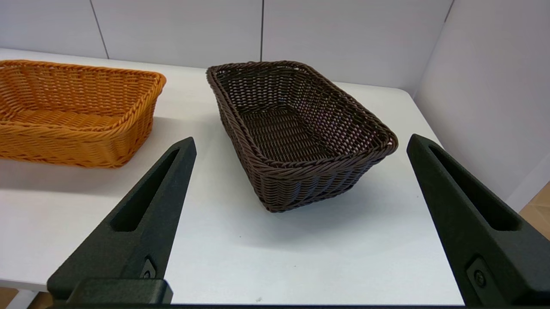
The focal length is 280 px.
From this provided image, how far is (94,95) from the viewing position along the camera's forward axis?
467mm

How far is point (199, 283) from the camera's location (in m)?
0.27

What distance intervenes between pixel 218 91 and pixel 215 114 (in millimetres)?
135

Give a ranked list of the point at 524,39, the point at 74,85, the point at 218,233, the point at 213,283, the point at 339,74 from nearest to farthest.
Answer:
the point at 213,283, the point at 218,233, the point at 524,39, the point at 74,85, the point at 339,74

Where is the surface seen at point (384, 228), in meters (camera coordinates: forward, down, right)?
(0.336, 0.088, 0.133)

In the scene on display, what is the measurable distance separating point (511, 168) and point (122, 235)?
1.567 ft

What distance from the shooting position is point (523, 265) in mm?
66

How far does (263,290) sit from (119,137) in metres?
0.25

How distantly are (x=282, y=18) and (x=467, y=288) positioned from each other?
1.986 feet

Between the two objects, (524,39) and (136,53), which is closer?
(524,39)

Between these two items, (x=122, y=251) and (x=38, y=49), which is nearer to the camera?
(x=122, y=251)

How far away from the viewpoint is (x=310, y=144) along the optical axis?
442mm

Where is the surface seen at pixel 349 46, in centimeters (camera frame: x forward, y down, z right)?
(61.2, -24.4, 16.3)

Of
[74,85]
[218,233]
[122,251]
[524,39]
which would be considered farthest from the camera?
[74,85]

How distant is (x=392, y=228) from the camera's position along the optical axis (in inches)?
13.27

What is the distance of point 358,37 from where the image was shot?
0.60 meters

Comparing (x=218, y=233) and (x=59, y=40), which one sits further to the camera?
(x=59, y=40)

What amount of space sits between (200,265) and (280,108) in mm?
324

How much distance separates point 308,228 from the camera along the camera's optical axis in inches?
12.96

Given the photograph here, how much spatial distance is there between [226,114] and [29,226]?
0.833 feet

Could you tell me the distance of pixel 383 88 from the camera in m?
0.66

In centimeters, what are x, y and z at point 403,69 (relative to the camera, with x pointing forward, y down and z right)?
(63.6, -20.1, 29.5)

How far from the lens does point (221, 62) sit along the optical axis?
664 mm
